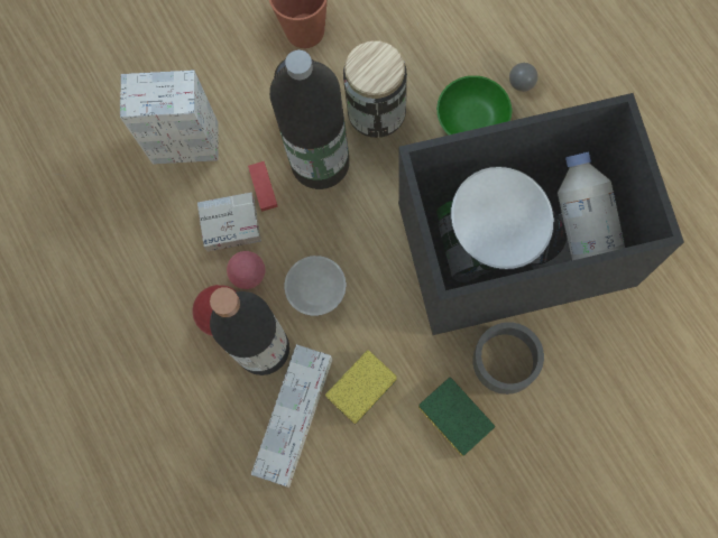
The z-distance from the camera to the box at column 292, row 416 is 1.2 m.
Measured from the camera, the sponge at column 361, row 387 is 1.2 m away.
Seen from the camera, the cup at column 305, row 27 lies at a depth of 1.3 m.
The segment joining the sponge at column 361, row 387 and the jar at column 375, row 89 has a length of 0.4 m.
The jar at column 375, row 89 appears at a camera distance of 1.2 m.
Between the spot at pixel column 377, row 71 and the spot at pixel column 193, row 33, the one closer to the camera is the spot at pixel column 377, row 71.
